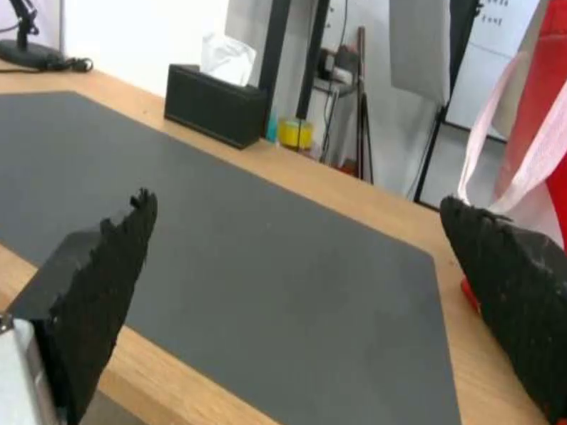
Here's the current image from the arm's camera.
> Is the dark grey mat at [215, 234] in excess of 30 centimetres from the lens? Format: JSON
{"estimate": true}
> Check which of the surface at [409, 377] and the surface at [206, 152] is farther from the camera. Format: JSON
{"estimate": "surface at [206, 152]"}
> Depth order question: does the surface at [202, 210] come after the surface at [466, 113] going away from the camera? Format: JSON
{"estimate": false}
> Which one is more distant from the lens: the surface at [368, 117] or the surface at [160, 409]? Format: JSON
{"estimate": "surface at [368, 117]"}
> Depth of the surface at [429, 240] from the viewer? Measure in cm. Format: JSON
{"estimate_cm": 64.5}
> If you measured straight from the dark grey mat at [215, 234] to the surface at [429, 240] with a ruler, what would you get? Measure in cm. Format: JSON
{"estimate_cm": 40.6}
